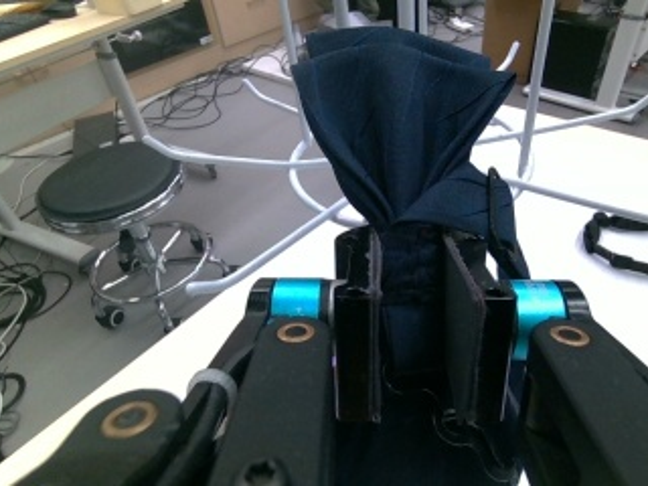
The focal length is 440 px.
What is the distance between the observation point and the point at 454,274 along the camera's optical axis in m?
0.09

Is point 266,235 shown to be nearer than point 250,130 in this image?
Yes

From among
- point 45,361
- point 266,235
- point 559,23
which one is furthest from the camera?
point 559,23

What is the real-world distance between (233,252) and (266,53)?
5.782ft

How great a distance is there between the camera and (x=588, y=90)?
187.2cm

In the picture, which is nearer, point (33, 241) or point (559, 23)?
point (33, 241)

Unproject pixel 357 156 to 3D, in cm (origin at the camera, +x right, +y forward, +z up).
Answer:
(0.7, 9.5, 1.9)

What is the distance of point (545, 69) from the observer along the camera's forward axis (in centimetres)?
194.4

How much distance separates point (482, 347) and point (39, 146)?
259.3 cm

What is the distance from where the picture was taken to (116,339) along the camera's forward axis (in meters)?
1.26

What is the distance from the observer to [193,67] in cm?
263.8

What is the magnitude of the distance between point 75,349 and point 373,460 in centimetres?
136.1

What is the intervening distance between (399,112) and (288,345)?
0.05m

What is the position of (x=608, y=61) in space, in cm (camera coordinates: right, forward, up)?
(119.3, 172.4, 76.2)

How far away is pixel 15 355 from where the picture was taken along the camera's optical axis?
1255 millimetres

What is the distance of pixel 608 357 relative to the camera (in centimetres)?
6.1

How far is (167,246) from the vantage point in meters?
1.32
